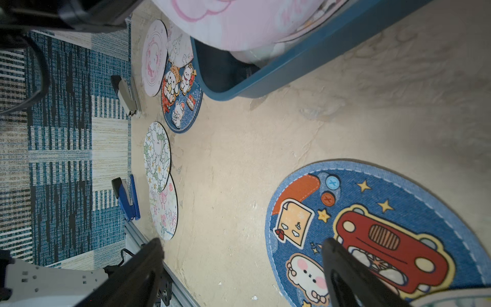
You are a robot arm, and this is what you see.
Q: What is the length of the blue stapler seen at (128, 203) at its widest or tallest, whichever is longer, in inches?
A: 5.4 inches
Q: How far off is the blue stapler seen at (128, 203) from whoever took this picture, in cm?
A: 59.1 centimetres
